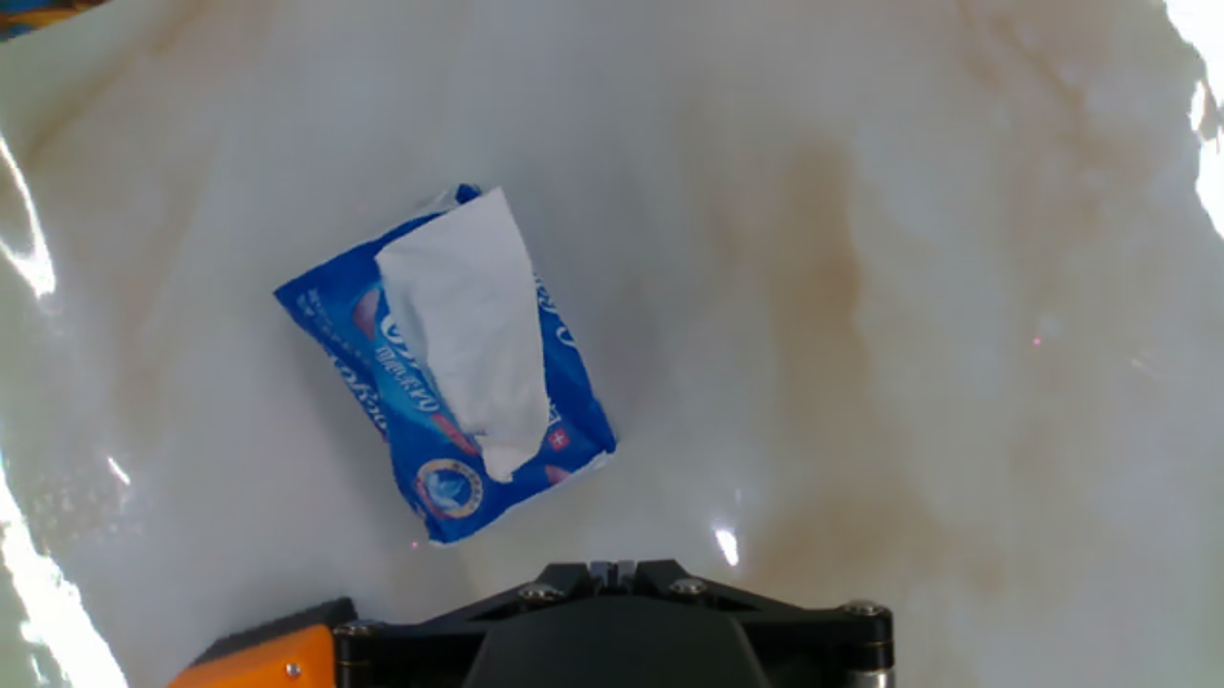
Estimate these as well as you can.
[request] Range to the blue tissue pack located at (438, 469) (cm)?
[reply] 37.0 centimetres
